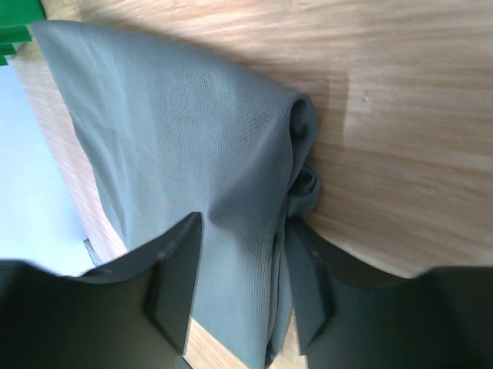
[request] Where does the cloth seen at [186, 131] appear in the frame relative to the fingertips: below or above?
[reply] above
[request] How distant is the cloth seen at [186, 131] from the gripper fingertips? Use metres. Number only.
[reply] 0.056
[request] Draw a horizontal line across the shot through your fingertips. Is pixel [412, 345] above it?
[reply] no
